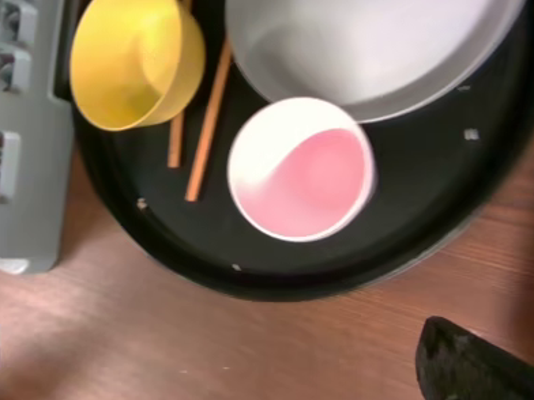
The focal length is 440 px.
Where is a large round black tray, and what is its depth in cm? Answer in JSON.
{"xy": [443, 169], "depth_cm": 27.5}
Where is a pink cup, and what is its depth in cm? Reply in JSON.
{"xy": [300, 169], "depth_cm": 26.3}
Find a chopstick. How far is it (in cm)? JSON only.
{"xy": [213, 110], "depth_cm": 35.0}
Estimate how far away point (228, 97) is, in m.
0.352
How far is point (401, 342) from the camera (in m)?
0.286
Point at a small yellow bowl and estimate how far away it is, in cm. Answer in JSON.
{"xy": [136, 67], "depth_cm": 39.1}
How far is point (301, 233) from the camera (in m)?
0.231
